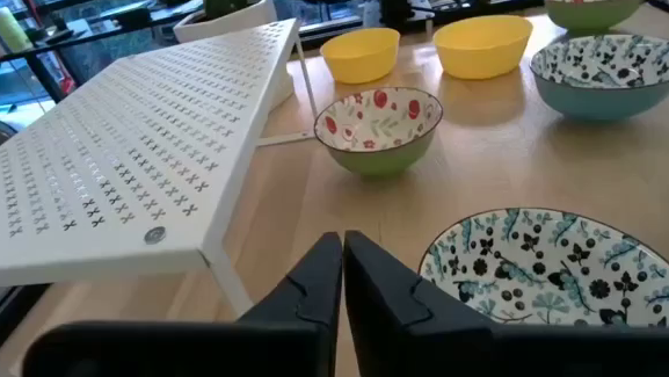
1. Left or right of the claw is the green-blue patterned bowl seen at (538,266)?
right
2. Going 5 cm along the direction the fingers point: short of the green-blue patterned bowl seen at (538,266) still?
Yes
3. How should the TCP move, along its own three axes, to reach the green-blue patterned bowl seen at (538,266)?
Right by 12.6 cm, down by 6.6 cm and forward by 9.4 cm
